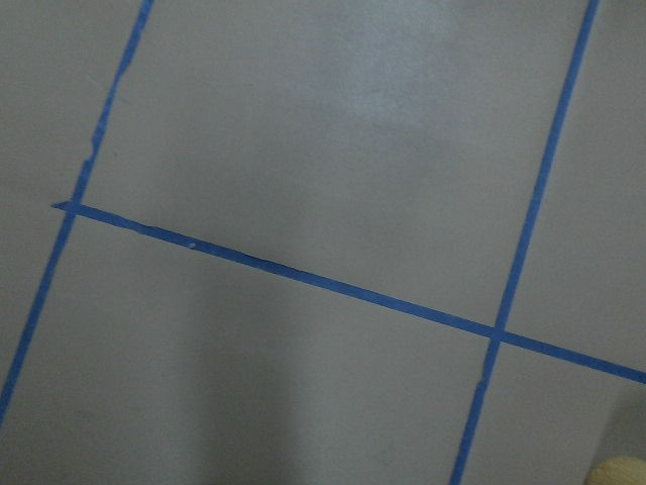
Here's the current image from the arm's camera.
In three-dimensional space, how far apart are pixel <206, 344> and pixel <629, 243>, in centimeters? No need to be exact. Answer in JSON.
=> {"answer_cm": 40}
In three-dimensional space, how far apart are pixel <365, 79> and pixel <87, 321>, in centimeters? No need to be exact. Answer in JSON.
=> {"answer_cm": 33}
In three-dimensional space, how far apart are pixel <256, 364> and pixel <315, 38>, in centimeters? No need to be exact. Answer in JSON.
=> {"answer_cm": 30}
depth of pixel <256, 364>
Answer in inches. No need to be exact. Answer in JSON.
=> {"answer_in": 16}
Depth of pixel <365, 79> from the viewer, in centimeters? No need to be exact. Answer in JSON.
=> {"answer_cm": 43}
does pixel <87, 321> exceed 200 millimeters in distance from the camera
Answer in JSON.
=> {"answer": true}
